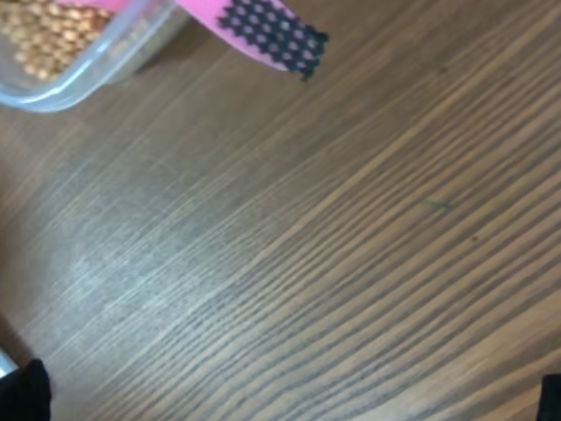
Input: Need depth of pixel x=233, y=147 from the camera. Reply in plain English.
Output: Its depth is about 28.2 centimeters.
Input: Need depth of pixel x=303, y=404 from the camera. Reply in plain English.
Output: Depth: 29.6 centimeters.
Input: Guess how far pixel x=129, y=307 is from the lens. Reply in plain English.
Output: About 32.0 centimeters.
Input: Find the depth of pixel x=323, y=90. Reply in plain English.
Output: Depth: 26.3 centimeters.
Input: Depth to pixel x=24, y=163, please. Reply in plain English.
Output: It's 32.4 centimeters away.
